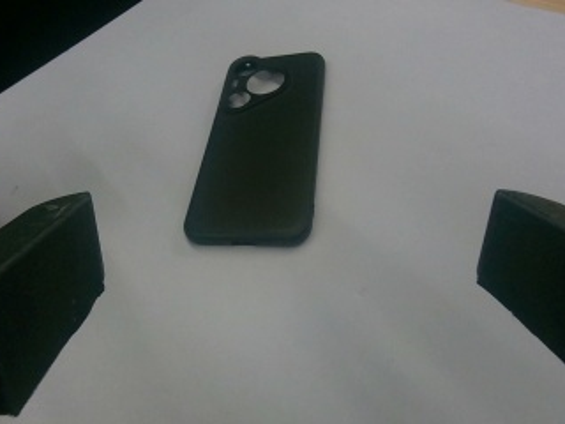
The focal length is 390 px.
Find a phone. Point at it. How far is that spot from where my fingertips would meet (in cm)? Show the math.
Where the fingertips would meet: pixel (292, 234), depth ≈ 11.2 cm
Phone: pixel (260, 151), depth ≈ 25.0 cm
Forward = object depth − fingertip depth = 25.0 − 11.2 = 13.8 cm
Right of the fingertips ≈ -1.0 cm
Down from the fingertips ≈ -4.6 cm
Distance = √(forward² + right² + down²) = √(13.8² + (-1.0)² + (-4.6)²) = 14.6 cm
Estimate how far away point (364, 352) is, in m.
0.178
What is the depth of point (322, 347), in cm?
18.4
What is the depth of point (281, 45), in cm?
32.6
